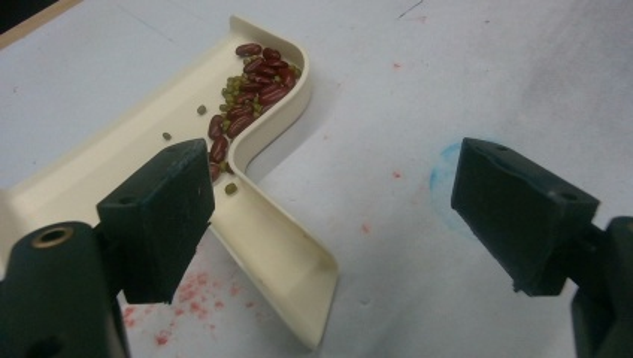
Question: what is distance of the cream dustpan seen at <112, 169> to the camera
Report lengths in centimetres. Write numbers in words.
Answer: Eighteen centimetres.

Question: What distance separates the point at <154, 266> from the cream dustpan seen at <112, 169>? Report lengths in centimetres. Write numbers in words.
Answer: Fourteen centimetres.

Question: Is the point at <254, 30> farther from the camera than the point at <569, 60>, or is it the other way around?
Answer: The point at <254, 30>.

